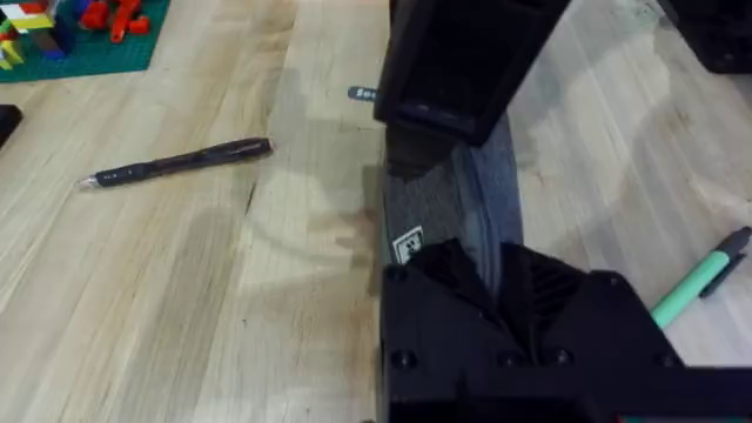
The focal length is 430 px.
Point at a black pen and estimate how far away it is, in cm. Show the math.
Pixel: (176, 163)
Opposite edges: (77, 184), (272, 145)
Size in pixels = sqrt((272 - 77)**2 + (184 - 145)**2) = 199 px
Actual size ~ 14.9 cm
Depth = focal length * actual size / size in pixels = 430 * 14.9 / 199 = 32.2 cm
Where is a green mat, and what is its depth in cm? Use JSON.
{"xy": [81, 34], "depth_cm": 43.1}
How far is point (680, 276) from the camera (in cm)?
26.2
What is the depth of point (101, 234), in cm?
29.6
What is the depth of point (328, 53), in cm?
41.1
